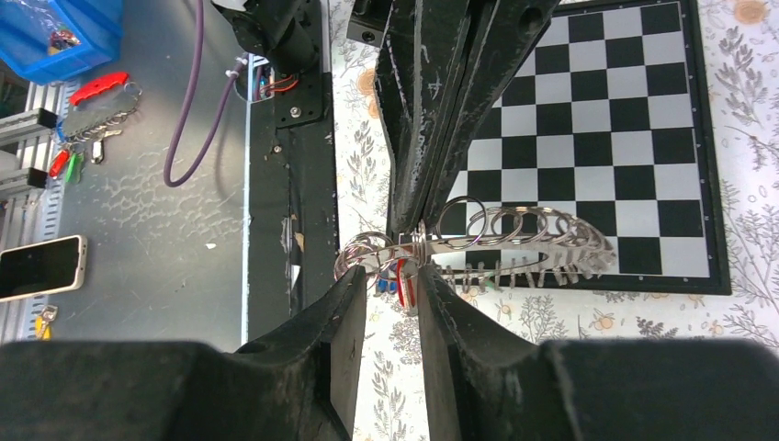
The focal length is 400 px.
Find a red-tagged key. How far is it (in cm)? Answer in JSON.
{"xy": [63, 156], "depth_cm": 63.5}
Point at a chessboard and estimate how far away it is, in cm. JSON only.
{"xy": [593, 144], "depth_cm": 39.7}
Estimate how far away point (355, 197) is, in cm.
47.9
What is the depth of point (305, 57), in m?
0.52
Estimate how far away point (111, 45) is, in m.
0.64
